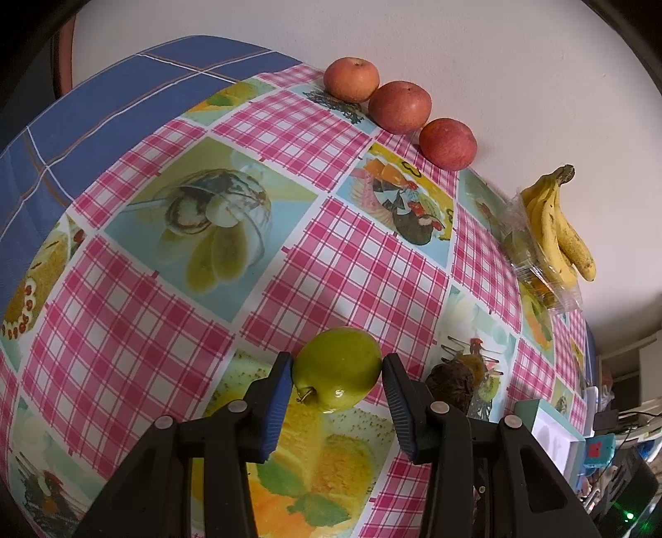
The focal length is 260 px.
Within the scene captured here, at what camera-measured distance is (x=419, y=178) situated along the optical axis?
9.82 inches

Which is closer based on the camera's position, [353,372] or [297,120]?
[353,372]

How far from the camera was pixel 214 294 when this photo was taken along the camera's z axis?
0.134m

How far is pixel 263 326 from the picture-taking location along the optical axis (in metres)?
0.140

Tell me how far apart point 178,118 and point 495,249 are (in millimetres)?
381

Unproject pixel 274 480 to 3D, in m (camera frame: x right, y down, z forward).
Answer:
(-0.034, 0.105, 0.110)

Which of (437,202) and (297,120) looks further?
(437,202)

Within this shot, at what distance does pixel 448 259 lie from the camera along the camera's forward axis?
0.217m

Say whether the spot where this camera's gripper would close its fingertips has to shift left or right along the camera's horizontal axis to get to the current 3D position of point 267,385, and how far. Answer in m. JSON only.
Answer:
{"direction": "left", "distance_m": 0.024}

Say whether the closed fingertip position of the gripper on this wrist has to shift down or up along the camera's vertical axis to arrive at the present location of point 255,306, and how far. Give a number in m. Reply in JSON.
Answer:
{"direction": "up", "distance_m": 0.026}

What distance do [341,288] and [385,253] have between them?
50mm

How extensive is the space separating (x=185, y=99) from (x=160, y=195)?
141 millimetres

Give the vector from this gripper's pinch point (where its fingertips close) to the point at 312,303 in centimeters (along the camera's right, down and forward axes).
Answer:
(-1.4, -2.7, 2.6)

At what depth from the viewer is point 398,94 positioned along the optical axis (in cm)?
23.0

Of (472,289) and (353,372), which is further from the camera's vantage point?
(472,289)

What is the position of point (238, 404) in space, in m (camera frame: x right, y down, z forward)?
(-0.032, 0.037, 0.073)

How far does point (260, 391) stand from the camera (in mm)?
82

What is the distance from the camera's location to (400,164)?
0.806 feet

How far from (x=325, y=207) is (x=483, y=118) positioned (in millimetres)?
315

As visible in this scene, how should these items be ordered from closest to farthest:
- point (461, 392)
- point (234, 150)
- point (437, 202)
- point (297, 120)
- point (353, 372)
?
point (353, 372) < point (461, 392) < point (234, 150) < point (297, 120) < point (437, 202)

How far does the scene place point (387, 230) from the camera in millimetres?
199

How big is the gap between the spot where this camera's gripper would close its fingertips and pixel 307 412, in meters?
0.037

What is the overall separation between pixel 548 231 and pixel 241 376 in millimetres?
333

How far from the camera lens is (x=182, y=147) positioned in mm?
155

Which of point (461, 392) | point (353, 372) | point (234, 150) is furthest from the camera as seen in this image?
point (234, 150)

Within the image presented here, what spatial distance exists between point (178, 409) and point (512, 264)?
37.7 centimetres

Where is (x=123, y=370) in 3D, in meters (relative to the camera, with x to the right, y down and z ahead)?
(-0.116, 0.043, 0.097)
